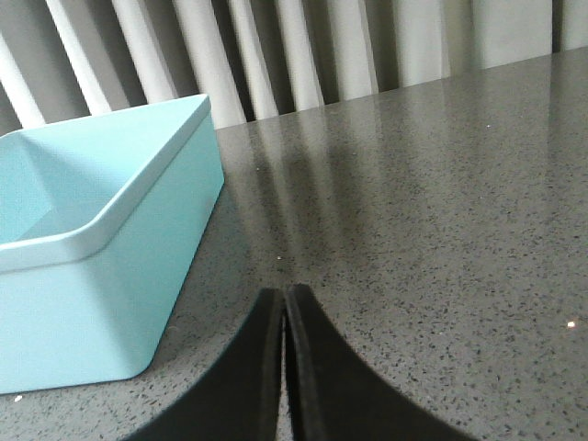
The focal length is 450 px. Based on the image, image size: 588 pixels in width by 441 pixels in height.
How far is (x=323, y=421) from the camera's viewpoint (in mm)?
62

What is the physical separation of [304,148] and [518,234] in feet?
1.009

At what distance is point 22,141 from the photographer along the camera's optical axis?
51.9 cm

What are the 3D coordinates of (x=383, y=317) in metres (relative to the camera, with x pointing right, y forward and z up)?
(0.053, 0.271, -0.070)

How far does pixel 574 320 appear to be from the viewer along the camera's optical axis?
0.791ft

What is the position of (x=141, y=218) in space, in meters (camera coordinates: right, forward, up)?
(-0.093, 0.277, -0.011)

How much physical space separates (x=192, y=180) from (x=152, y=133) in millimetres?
147

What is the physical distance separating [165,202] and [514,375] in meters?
0.237

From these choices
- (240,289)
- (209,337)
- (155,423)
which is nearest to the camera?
(155,423)

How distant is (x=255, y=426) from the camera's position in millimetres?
61

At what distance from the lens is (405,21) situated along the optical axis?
71.0 centimetres

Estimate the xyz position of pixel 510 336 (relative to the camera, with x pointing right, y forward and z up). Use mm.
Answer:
(114, 240, -72)

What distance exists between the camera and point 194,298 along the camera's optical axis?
328 millimetres

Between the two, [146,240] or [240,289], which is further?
[240,289]

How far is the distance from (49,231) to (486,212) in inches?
17.09

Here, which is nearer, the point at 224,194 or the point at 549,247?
the point at 549,247

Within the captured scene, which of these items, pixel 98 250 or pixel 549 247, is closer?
pixel 98 250

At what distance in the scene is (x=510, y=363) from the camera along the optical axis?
0.225m

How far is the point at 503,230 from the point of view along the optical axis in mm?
326

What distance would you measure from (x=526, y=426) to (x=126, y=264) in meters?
0.209

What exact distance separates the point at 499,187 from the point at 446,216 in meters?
0.061

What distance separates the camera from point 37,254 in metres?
0.213

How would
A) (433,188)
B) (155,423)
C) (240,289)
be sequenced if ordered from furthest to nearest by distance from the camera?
(433,188), (240,289), (155,423)
